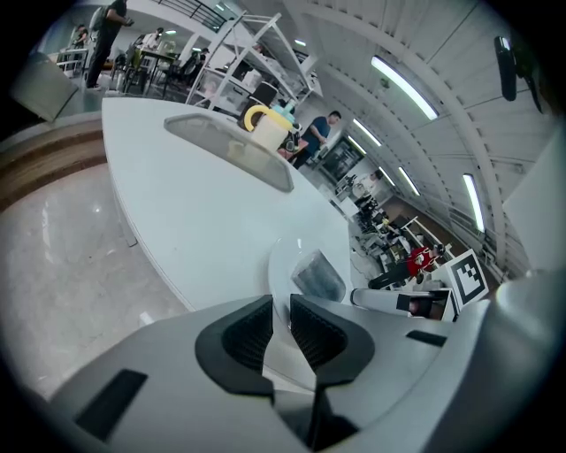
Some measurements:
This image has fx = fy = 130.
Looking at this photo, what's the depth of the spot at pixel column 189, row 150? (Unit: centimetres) about 20.2 centimetres
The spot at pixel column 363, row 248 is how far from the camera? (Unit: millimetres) about 3425 millimetres
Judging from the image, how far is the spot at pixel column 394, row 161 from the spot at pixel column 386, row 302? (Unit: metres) about 5.737 metres
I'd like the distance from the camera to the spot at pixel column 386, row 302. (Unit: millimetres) about 130 millimetres
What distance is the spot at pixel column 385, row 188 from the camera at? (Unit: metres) about 4.173 metres
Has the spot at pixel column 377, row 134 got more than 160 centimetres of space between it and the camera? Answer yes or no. yes
